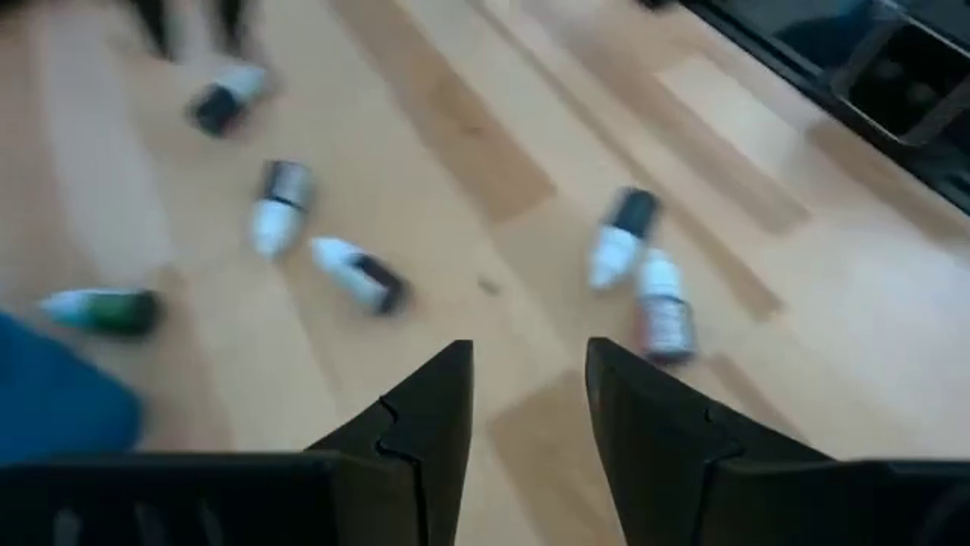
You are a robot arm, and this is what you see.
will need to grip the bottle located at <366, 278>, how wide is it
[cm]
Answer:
1.7 cm.
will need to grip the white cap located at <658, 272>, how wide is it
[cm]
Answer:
1.5 cm.
